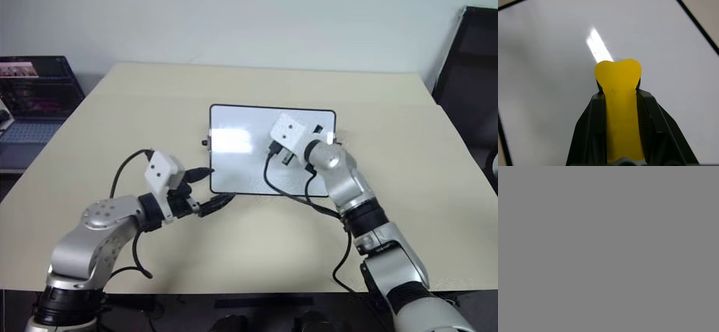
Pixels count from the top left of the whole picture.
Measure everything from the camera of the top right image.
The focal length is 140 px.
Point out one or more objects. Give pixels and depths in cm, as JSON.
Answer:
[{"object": "yellow eraser", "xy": [618, 104], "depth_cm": 8.7}]

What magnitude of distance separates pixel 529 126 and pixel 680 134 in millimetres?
110

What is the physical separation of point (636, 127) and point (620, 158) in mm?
20

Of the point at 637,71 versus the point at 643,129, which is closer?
the point at 643,129

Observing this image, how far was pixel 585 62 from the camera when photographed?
12.5cm

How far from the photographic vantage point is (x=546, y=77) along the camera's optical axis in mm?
121

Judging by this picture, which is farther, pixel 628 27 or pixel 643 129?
pixel 628 27

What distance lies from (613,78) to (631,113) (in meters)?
0.026

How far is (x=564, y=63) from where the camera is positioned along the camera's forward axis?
0.124 metres

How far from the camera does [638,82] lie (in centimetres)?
9.4

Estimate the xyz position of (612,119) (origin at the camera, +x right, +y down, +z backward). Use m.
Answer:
(0.003, 0.022, -0.083)

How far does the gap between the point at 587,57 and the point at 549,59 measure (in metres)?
0.035

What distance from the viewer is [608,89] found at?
0.091m

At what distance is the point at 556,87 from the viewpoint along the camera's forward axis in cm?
11.9

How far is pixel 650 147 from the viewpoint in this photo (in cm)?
6.6

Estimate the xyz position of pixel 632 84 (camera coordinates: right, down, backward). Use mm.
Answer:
(17, 1, -92)

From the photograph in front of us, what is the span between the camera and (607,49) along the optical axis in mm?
129
